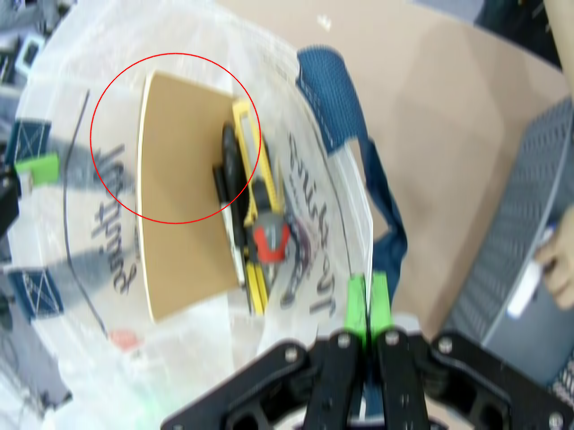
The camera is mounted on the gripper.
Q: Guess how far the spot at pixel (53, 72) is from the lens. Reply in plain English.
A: That's 16.9 cm.
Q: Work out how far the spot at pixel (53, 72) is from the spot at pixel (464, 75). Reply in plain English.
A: Best guess: 43.9 cm.
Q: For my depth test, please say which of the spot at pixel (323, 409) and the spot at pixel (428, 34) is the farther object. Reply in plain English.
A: That would be the spot at pixel (428, 34).
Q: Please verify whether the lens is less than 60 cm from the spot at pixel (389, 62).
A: yes
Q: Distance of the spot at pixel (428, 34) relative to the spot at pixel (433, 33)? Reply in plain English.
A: 0.8 cm or so.
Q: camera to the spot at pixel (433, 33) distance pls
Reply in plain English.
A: It's about 34.2 cm away.
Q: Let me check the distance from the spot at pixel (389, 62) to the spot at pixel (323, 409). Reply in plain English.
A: About 39.0 cm, straight-line.
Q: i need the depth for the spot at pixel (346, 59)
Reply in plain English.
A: Estimated at 35.7 cm.
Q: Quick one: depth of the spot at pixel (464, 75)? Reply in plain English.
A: 34.6 cm.
